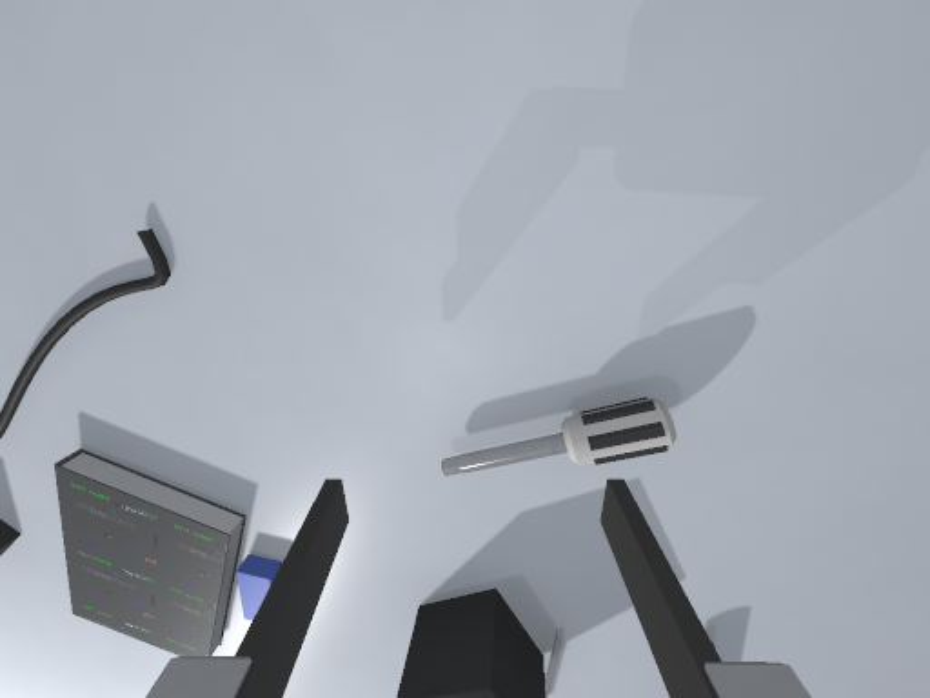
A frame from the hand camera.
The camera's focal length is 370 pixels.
### Sideways distance, fingertips to the driver bit at 553,660?
Right 0.057 metres

### Which of these is nearer to the robot's fingertips: the surface at 356,669 or the box at 471,651?
The box at 471,651

### Tell me the distance from the viewpoint to the screwdriver at 585,438.
Approximately 0.162 metres

### How should the jaws travel relative to themselves to get to the block at 255,582?
Left 0.147 metres, down 0.158 metres, forward 0.081 metres

### Should the jaws be shifted right to match up with the book?
Nope

### Please estimate the fingertips' distance from the surface at 411,122.
Approximately 0.139 metres

### left/right distance from the fingertips to the screwdriver at 585,438
Right 0.050 metres

### Does the end effector have to travel left to line up with the surface at 914,209?
Nope

